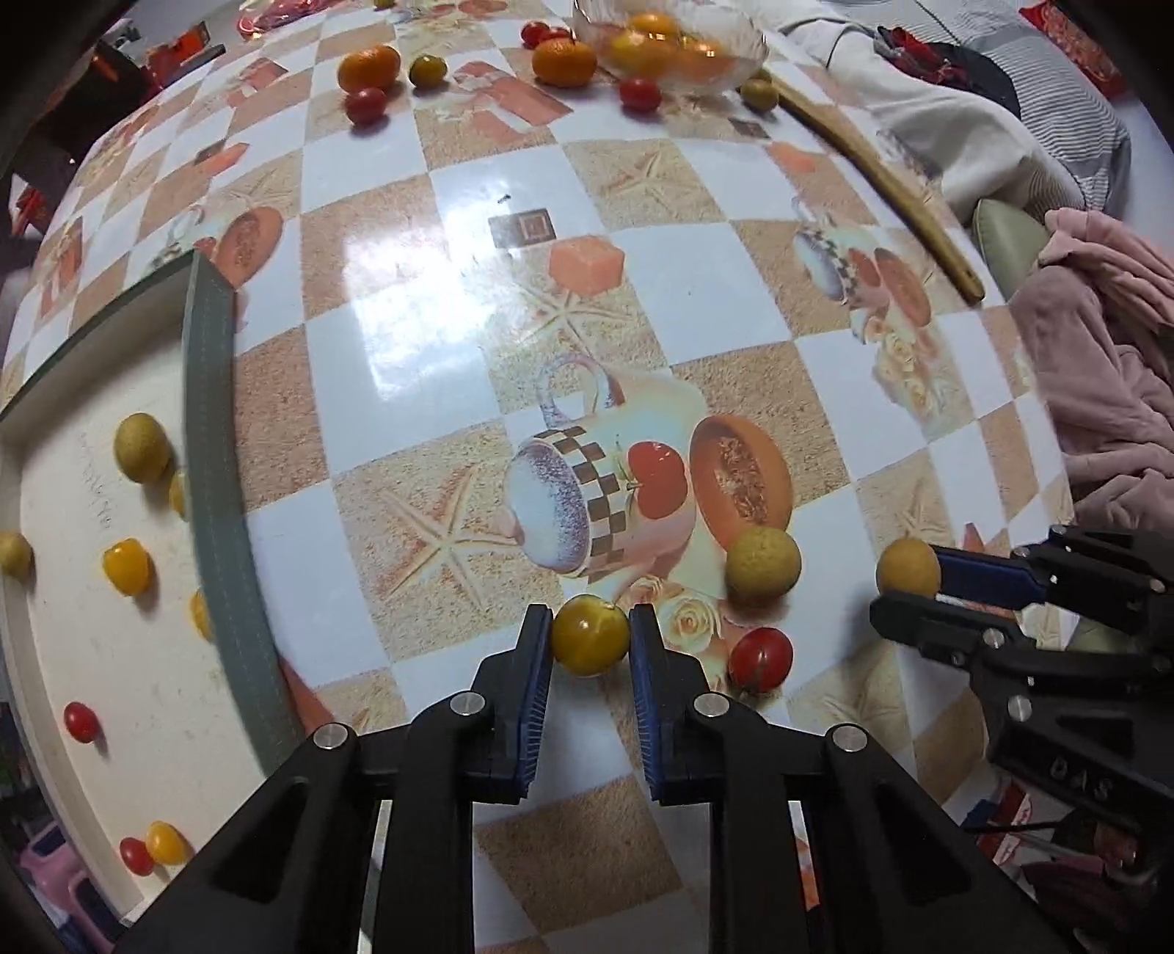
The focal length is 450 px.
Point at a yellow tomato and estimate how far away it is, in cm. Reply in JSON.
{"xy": [588, 637], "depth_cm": 11.0}
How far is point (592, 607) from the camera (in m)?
0.114
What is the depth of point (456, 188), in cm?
15.8
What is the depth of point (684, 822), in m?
0.139
